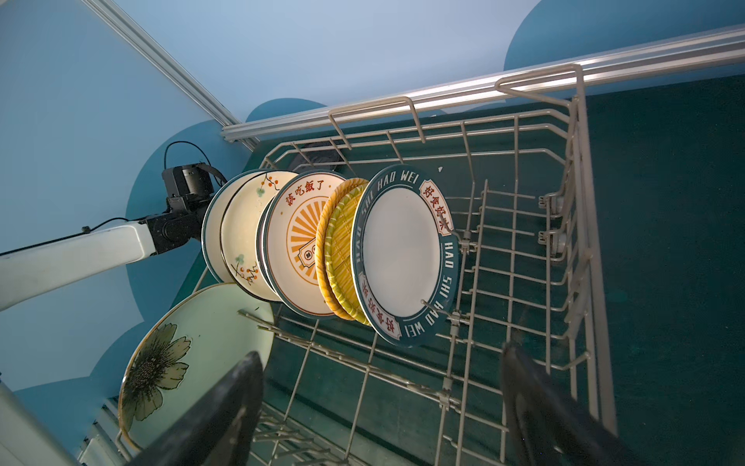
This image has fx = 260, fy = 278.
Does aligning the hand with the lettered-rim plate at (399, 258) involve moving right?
Yes.
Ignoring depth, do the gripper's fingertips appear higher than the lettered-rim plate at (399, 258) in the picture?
No.
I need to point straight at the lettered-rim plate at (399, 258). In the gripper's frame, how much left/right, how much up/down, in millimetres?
34mm right / 106mm down.
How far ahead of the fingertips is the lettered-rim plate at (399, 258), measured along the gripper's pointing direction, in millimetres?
About 205mm.
